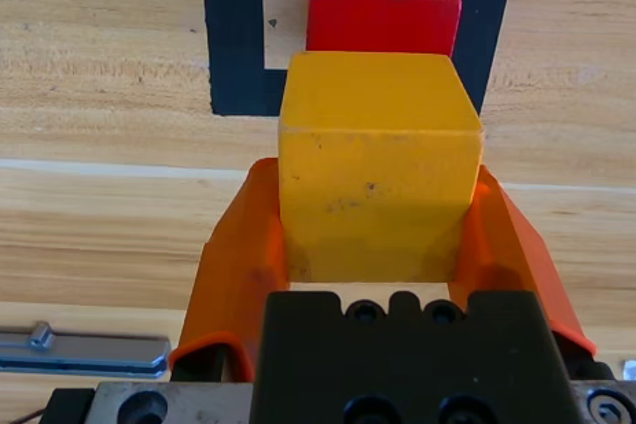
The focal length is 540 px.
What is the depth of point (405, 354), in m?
0.072
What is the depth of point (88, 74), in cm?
19.7
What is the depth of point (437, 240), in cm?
12.2
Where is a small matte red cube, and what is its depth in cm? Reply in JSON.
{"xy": [386, 15], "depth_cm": 14.1}
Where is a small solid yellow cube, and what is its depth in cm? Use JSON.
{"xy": [378, 162], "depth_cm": 11.0}
